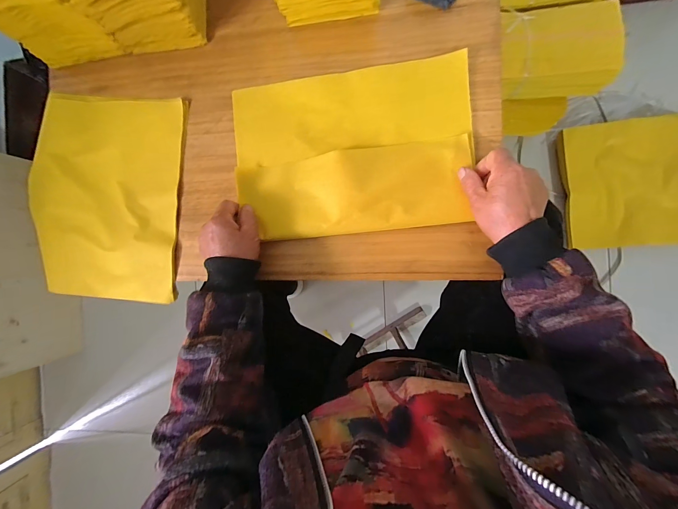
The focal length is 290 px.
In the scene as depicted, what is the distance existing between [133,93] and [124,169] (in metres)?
0.116

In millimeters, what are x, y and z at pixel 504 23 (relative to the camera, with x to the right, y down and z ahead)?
(310, -432, 540)

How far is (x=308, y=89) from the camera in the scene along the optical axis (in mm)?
390

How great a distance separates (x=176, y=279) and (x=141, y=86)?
295 millimetres

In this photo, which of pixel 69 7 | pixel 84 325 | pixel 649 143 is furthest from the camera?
pixel 84 325

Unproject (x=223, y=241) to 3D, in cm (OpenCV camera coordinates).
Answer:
(-14.0, -1.6, 35.0)

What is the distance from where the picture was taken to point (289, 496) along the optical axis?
20.4 centimetres

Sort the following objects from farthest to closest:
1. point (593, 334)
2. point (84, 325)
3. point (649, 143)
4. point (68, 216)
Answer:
1. point (84, 325)
2. point (649, 143)
3. point (68, 216)
4. point (593, 334)

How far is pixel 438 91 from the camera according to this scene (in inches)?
14.49

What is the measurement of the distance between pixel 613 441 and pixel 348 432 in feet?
0.693

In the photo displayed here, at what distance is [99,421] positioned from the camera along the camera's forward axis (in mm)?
936

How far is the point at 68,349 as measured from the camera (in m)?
0.893

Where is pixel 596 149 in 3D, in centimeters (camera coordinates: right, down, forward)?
(63.7, -26.0, 71.4)

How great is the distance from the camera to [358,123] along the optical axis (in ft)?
1.274

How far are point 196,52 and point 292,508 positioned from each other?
55.1cm

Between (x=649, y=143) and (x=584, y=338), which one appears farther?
(x=649, y=143)

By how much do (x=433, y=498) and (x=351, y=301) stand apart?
25.81 inches

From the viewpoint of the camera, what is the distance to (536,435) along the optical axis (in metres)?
0.200

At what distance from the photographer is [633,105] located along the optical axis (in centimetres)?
72.7

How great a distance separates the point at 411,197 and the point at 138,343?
3.252 ft

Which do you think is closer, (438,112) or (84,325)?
(438,112)

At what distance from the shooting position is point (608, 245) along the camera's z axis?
74.0 centimetres
